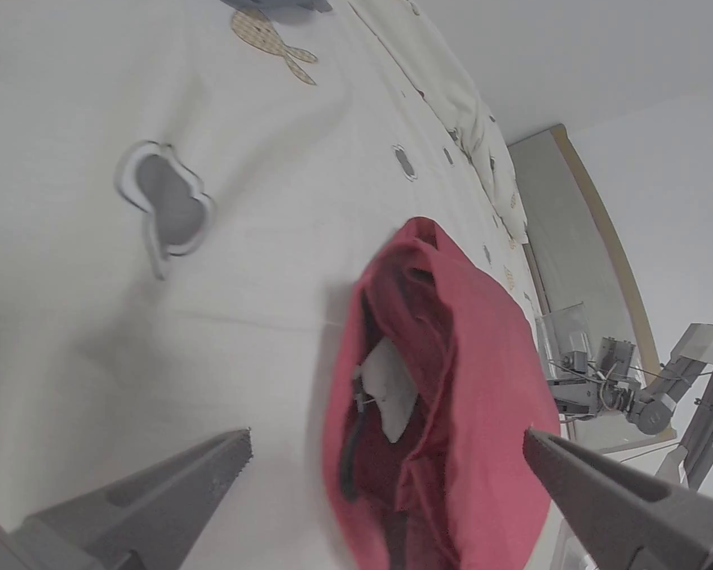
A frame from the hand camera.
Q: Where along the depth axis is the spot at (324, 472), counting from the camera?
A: Depth: 0.11 m.
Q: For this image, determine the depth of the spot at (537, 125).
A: 1.19 m from the camera.
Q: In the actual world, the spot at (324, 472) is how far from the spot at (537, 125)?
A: I'd say 1.66 m.
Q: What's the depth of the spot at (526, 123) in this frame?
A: The camera is 1.18 m from the spot at (526, 123).
